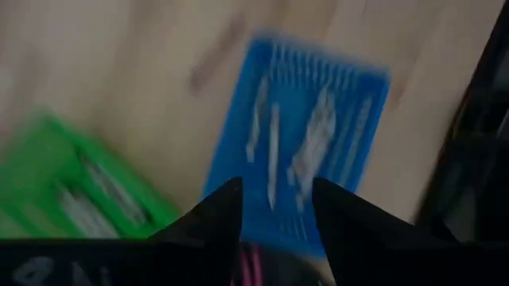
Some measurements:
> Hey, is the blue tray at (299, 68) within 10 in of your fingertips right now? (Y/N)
Y.
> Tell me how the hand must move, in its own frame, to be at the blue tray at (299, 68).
Right: 1.1 in, up: 1.6 in, forward: 5.8 in.
